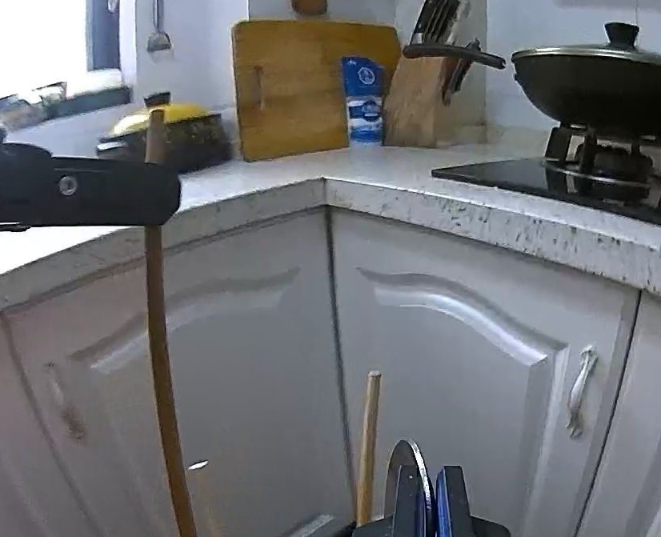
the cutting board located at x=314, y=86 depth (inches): 37
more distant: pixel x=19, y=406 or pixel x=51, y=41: pixel x=51, y=41
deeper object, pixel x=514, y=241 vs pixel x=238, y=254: pixel x=238, y=254
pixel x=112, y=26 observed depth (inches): 39
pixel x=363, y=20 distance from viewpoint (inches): 40
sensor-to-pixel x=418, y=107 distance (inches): 38
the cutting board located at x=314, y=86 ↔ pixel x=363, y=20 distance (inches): 9
